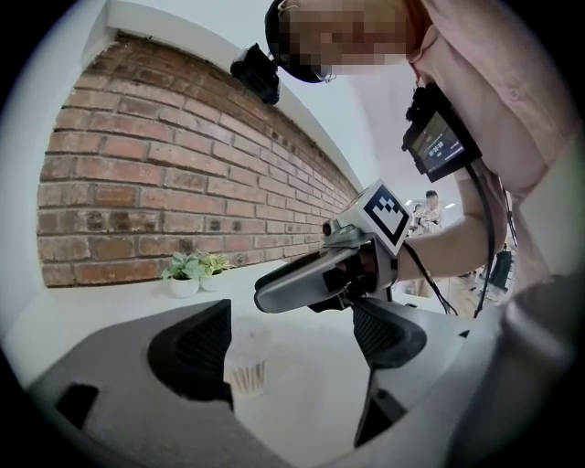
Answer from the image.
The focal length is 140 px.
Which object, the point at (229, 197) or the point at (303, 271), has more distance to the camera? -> the point at (229, 197)
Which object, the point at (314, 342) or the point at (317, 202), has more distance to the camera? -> the point at (317, 202)
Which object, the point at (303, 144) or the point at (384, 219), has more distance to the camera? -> the point at (303, 144)
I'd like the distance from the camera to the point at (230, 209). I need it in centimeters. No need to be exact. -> 43 cm
